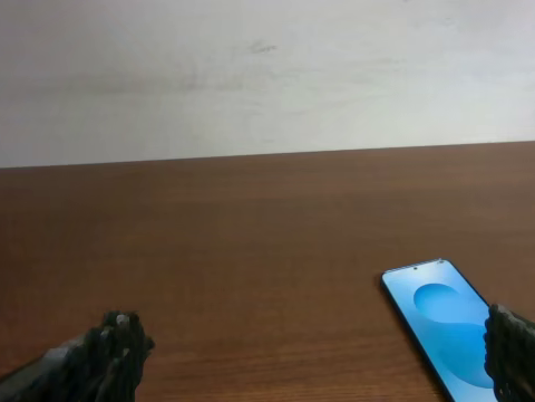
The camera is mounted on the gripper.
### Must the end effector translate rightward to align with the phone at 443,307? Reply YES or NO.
YES

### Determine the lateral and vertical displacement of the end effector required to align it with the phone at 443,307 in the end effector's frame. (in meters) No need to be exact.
right: 0.11 m, down: 0.15 m

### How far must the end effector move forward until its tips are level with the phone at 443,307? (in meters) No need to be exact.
0.17 m

